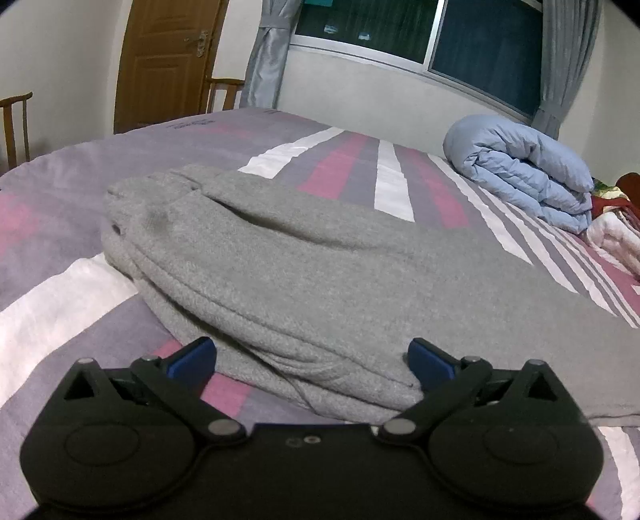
Input: How far off is the spot at x=129, y=87 from whoever took this picture?
Output: Depth: 57.2 inches.
Input: Depth reading at the spot at x=430, y=37?
Output: 47.8 inches or so.
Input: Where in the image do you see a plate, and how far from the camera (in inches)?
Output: I don't see the plate anywhere in the frame.
